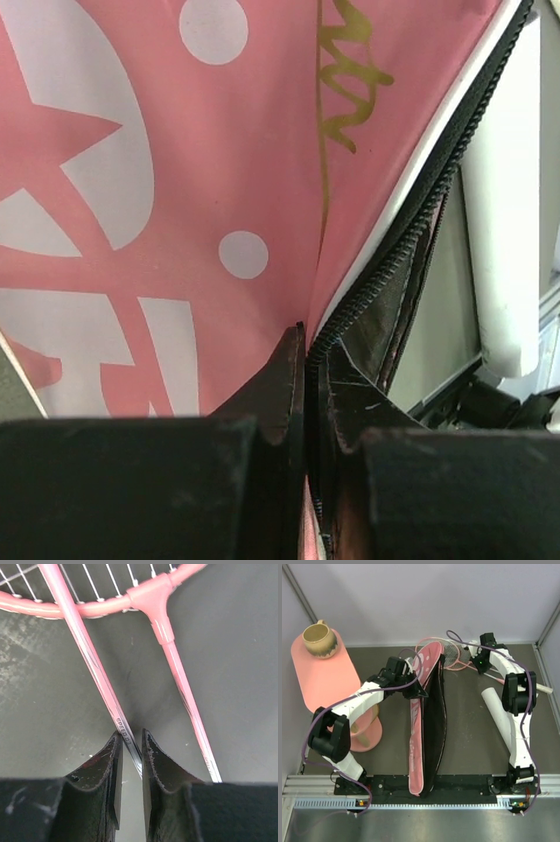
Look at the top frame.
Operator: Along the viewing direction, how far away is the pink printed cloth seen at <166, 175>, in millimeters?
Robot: 213 mm
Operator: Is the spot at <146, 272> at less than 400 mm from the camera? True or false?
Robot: true
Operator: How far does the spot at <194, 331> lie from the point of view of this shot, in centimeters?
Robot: 22 cm
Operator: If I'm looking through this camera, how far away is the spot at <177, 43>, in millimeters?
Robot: 196 mm
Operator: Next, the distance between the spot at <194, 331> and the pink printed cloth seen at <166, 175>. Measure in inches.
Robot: 3 in
